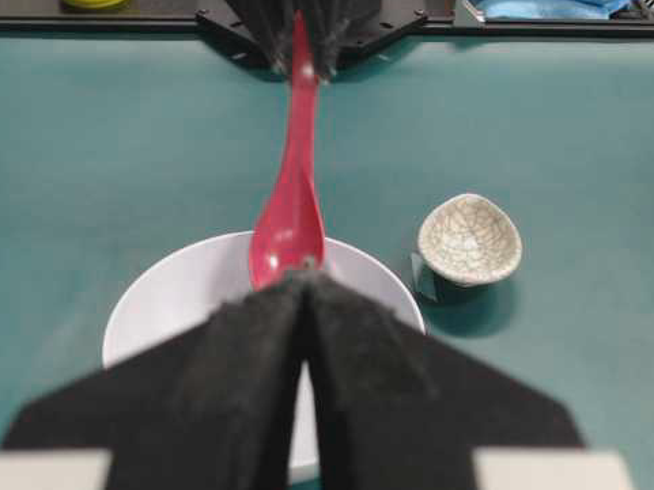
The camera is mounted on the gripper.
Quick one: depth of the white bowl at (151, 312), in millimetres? 463 mm
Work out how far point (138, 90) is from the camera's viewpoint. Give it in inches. 27.6 in
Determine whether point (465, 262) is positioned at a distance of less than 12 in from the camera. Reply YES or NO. NO
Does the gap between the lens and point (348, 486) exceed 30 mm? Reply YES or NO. YES
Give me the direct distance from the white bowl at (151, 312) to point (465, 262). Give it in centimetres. 19.2 cm
